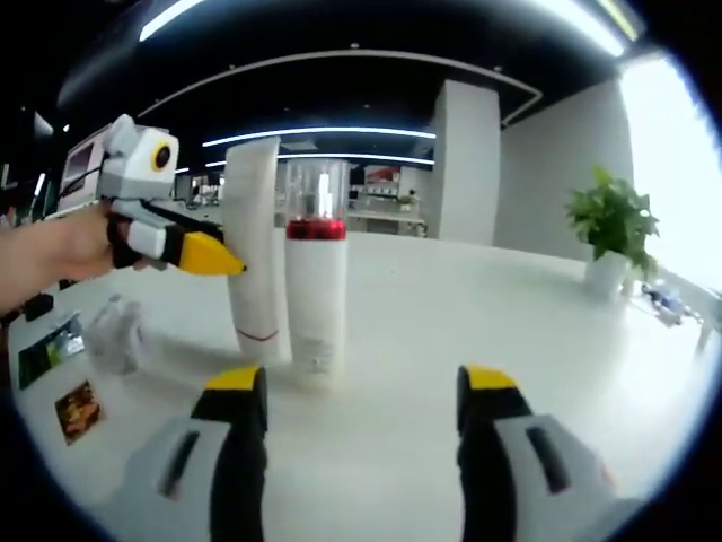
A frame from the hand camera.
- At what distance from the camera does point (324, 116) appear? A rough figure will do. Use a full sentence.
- The distance between the lens and point (324, 116) is 3733 millimeters.
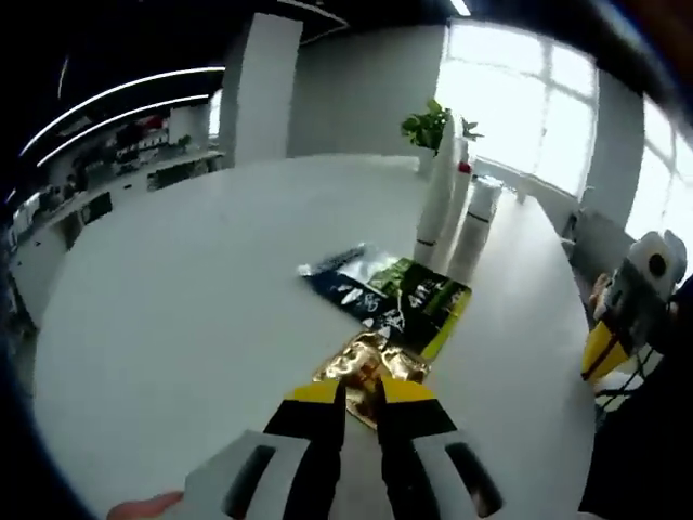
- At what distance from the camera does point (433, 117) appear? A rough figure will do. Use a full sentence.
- The distance between the lens and point (433, 117) is 779 millimeters.
